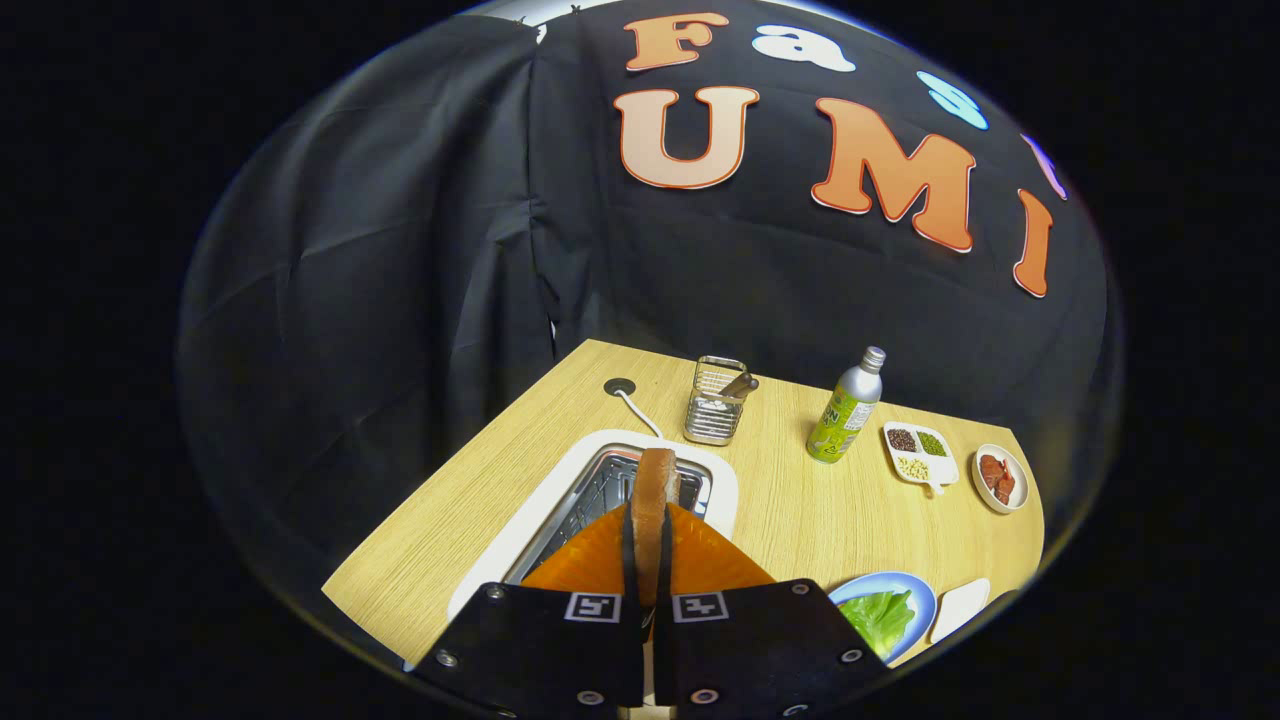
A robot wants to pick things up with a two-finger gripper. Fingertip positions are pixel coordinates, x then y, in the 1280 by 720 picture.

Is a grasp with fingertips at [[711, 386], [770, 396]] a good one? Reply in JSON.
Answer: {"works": true}

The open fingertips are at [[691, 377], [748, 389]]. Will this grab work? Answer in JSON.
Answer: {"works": false, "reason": "slips"}

